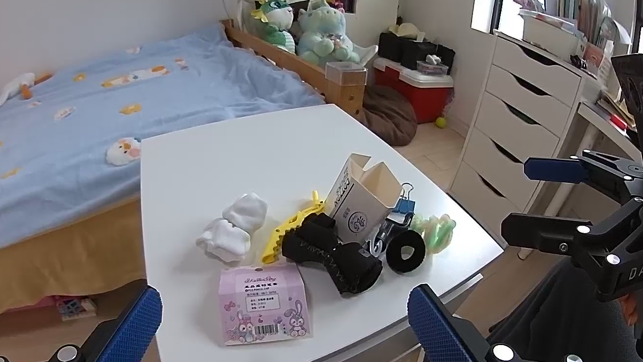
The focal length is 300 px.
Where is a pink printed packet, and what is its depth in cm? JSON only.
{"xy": [263, 313], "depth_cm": 20.4}
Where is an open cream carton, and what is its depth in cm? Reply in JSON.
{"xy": [360, 201], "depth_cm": 23.5}
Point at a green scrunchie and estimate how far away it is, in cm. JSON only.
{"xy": [436, 229], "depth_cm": 24.3}
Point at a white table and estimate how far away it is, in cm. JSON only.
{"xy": [262, 140], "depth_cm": 41.3}
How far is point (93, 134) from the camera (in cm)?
59.5
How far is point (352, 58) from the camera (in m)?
1.145
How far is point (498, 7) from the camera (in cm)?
110.3
